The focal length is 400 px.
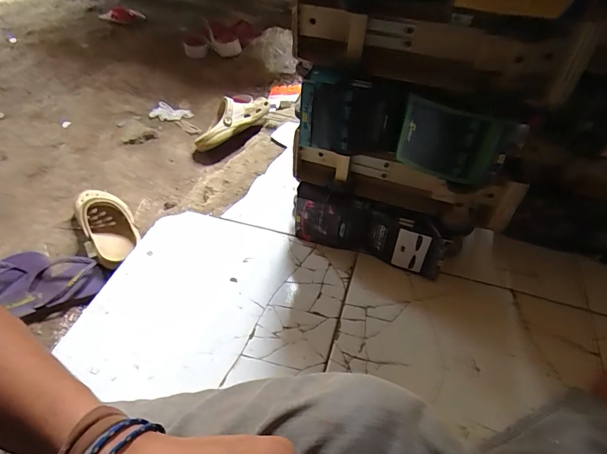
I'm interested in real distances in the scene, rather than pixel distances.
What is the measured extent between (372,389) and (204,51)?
4.241 feet

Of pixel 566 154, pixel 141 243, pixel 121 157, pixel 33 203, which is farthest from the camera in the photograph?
pixel 121 157

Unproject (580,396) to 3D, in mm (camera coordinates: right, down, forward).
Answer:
(367, 225, 524)

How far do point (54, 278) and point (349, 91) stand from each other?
25.08 inches

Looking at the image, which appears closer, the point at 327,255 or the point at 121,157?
the point at 327,255

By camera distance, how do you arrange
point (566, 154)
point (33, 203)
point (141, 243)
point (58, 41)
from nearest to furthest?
1. point (566, 154)
2. point (141, 243)
3. point (33, 203)
4. point (58, 41)

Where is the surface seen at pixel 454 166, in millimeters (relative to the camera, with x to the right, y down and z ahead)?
(204, -82, 535)

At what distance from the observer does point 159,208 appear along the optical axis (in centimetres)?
92.2

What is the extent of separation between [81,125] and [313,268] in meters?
0.816

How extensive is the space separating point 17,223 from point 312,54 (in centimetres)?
73.1

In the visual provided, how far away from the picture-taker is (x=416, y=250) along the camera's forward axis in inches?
26.41

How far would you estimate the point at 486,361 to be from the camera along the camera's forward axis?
0.598m

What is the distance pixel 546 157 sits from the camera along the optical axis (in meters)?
0.656

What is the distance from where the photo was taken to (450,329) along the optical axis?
0.633 m

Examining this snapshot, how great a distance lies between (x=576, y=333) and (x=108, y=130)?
114.1 centimetres

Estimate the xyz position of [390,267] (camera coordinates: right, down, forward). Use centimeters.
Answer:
(15.6, 7.3, 70.9)

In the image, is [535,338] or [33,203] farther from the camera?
[33,203]

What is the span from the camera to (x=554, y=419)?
0.500 m

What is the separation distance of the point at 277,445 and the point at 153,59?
142.2 cm

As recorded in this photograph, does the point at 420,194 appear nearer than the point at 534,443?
No

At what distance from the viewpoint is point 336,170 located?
0.682 m

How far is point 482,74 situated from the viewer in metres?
0.499

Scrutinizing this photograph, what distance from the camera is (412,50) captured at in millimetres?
521
